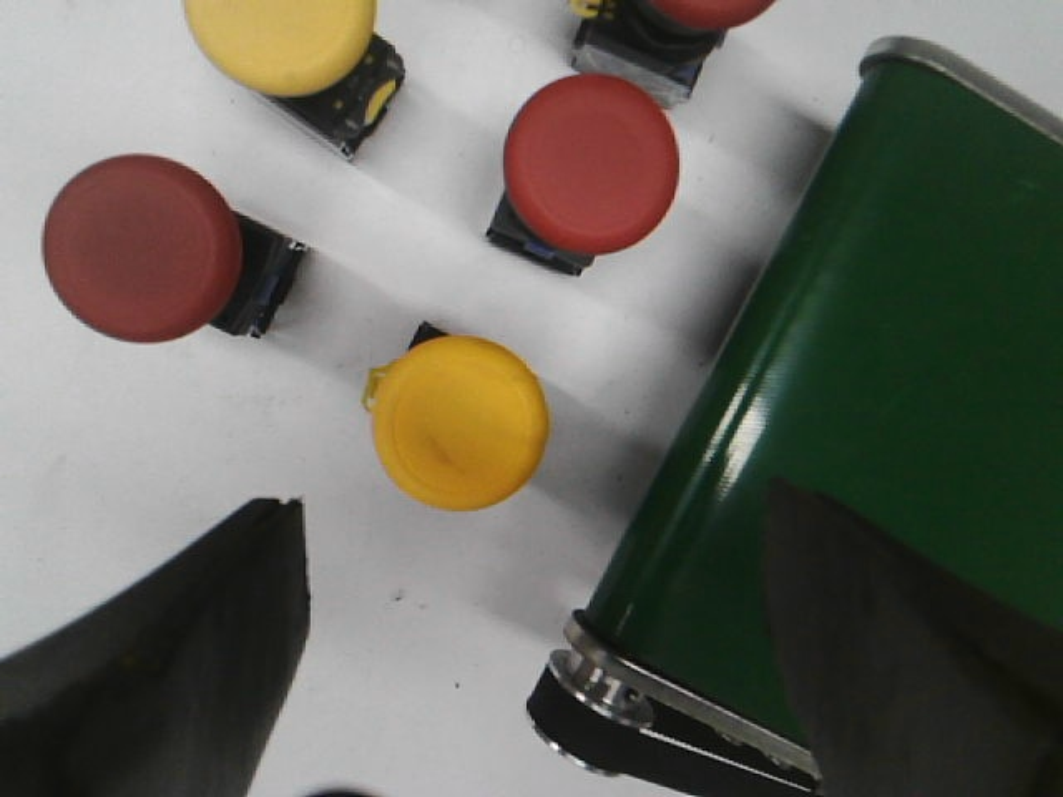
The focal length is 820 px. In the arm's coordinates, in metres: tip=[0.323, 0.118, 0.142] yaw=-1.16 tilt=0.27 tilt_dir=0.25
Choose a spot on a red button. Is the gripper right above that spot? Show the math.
Red button: pixel (142, 236)
Where the gripper would land: (511, 489)
Gap right in the picture ≈ -0.077 m
Gap up in the picture ≈ 0.051 m
Picture right, in the arm's axes = (cos(yaw), sin(yaw)) = (cos(-1.16), sin(-1.16)) = (0.399, -0.917)
Picture up, in the arm's axes = (-sin(yaw), cos(yaw)) = (0.917, 0.399)
Move = gap right × picture right + gap up × picture up = -0.077 × (0.399, -0.917) + 0.051 × (0.917, 0.399) = (0.016, 0.091) m
New position = tip + move = (0.323, 0.118) + (0.016, 0.091) = (0.339, 0.209) m
Distance to move = √(0.016² + 0.091²) = 0.092 m
Lined up (within 0.02 m)? 0.092 ≥ 0.02, so no
